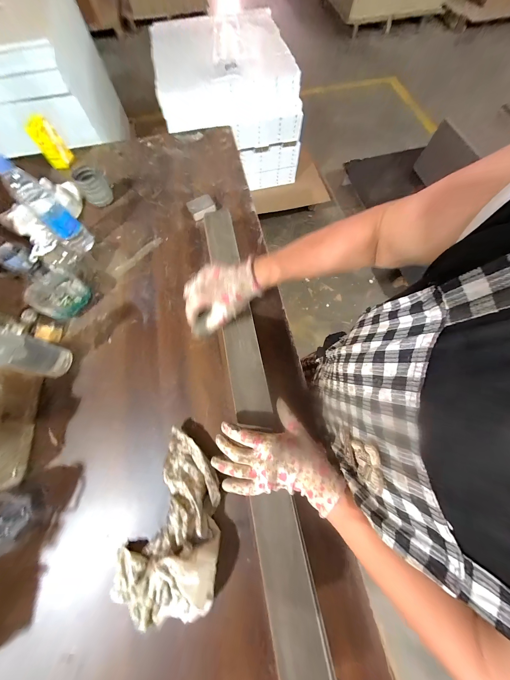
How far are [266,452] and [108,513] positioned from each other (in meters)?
0.34

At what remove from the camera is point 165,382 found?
0.48 m

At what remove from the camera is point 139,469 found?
1.385ft

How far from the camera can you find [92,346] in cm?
49.7

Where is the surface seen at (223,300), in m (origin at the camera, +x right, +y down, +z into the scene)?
(-0.048, -0.059, 0.329)

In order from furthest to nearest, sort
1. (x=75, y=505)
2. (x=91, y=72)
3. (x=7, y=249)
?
(x=91, y=72), (x=7, y=249), (x=75, y=505)

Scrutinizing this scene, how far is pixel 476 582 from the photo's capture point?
15.5cm

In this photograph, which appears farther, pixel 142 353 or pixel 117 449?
pixel 142 353

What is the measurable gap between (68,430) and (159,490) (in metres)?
0.22

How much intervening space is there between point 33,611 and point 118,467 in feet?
0.77

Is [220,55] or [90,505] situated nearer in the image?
[90,505]

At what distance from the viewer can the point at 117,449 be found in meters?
0.43

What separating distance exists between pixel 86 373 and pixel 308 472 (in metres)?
0.49

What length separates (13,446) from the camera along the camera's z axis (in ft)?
1.30

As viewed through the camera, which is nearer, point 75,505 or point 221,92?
point 75,505

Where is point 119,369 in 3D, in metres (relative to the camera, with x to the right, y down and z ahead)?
(-0.294, 0.063, 0.474)

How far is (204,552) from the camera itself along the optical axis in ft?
1.12

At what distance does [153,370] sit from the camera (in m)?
0.48

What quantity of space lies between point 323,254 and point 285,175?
1.58 meters

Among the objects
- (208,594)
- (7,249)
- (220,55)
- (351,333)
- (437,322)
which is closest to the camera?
(437,322)

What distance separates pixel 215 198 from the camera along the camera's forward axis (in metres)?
0.63

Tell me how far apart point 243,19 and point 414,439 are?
216.9 cm

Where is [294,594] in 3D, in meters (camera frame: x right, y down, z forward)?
(0.053, 0.341, 0.293)
